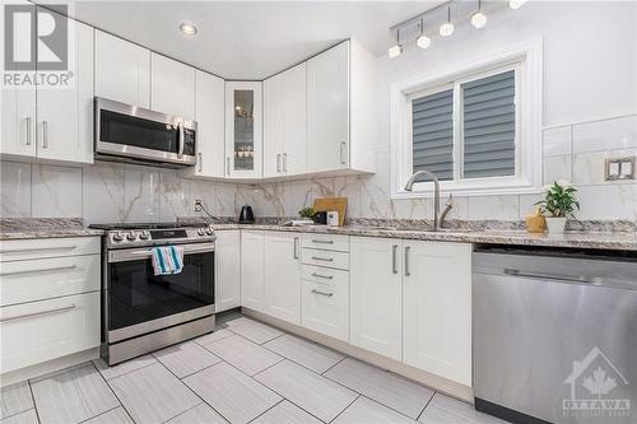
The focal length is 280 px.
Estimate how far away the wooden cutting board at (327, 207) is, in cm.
273.2
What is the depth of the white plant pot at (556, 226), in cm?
156.1
